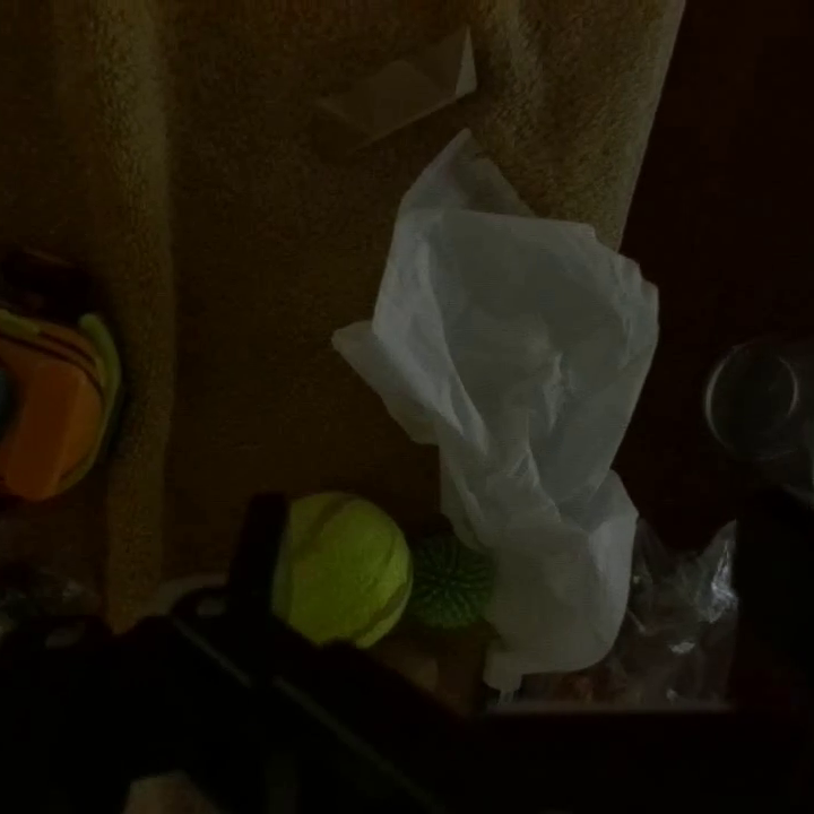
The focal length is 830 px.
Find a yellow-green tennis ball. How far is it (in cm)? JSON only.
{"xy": [343, 563], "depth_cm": 29.9}
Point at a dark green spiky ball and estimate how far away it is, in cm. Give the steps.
Position in the image: (453, 569)
Endpoints: (449, 628), (455, 536)
Apparent size = sqrt((455 - 449)**2 + (628 - 536)**2) = 92 px
Real size ~ 3.7 cm
Depth = focal length * real size / apparent size = 830 * 3.7 / 92 = 33.4 cm
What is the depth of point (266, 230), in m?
0.32
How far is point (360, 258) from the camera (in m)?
0.33
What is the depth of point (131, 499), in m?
0.32
